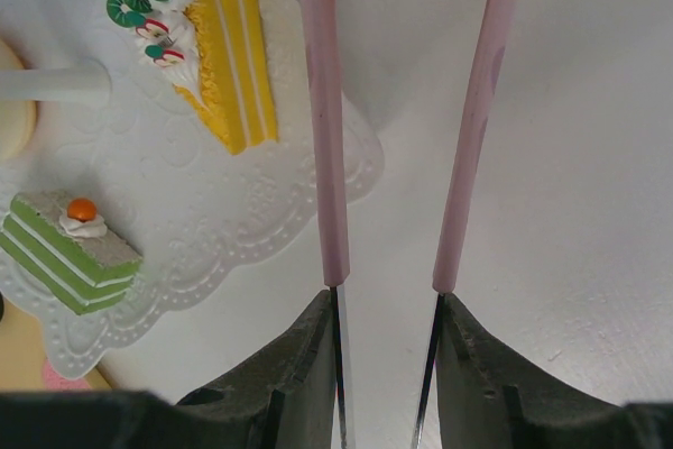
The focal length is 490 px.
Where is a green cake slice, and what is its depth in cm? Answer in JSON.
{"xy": [84, 266], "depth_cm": 24.7}
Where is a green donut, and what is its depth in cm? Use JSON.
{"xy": [137, 2], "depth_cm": 17.7}
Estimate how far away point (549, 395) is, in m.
0.074
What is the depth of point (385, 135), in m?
0.209
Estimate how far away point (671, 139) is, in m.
0.178
